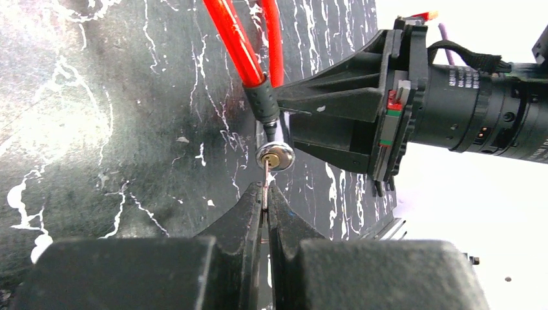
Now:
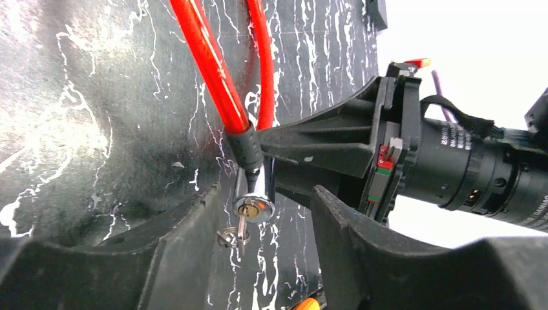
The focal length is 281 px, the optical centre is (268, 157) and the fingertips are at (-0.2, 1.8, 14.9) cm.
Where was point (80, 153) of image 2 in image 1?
[81, 131]
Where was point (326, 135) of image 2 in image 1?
[336, 86]
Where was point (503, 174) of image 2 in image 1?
[512, 108]
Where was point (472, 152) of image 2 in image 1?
[480, 90]
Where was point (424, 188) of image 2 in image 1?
[434, 131]
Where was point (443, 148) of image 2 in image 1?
[451, 89]
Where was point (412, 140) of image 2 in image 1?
[420, 81]
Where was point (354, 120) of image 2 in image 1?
[362, 72]
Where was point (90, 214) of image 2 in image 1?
[98, 193]
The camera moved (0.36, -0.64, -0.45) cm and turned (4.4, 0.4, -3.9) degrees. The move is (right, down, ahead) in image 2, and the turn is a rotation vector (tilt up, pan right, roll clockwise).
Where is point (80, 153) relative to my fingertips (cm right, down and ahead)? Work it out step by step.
Match in image 1: (81, 131)
Lens distortion: small
Without the rotation = (81, 131) rotated by (-4.4, -0.4, 3.9) degrees = (81, 140)
Parallax in y = 140 − 153 = -13 px
Pixels from centre = 140 − 157 = -17 px
Depth = (focal length × move down − pixels from centre × move ahead) / parallax = (281 × (-0.64) − (-17) × (-0.45)) / (-13) = (-179.84 − 7.65) / (-13) = -187.49 / (-13) = 14.4 cm
Right of the camera ≈ -9.8 cm
Down from the camera ≈ -0.2 cm
From the fingertips = (right, down, depth) − fingertips = (-9.8, -0.2, 14.4) − (-0.2, 1.8, 14.9) = (-9.6, -2.0, -0.5) cm
Between the fingers? no
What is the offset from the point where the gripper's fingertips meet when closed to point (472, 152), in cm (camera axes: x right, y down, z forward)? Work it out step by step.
Match in image 1: (480, 90)
Lens distortion: too large to triangulate
Estimated depth ≈ 17.6 cm
Right of the camera ≈ 12.9 cm
Down from the camera ≈ -0.4 cm
From the fingertips = (right, down, depth) − fingertips = (12.9, -0.4, 17.6) − (-0.2, 1.8, 14.9) = (13.1, -2.2, 2.7) cm
Between the fingers? no
